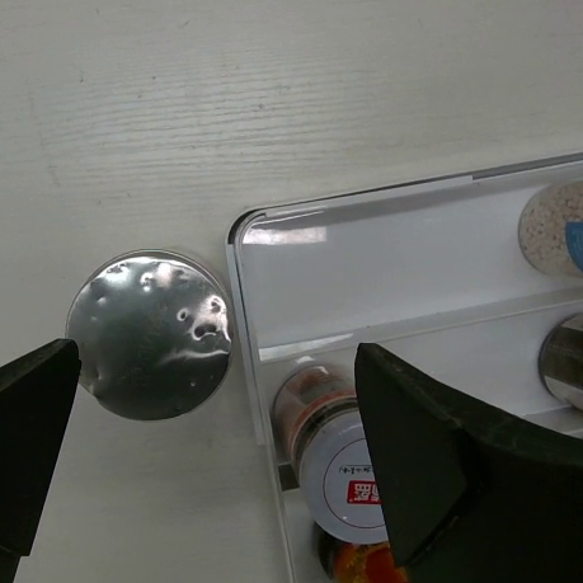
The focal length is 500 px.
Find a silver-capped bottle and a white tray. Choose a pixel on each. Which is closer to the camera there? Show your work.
Silver-capped bottle: pixel (150, 335), depth ≈ 16.7 cm
White tray: pixel (370, 262), depth ≈ 31.2 cm
Depths: 16.7 < 31.2
Closer: silver-capped bottle
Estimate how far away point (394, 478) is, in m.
0.11
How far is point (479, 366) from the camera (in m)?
0.33
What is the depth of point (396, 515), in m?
0.11
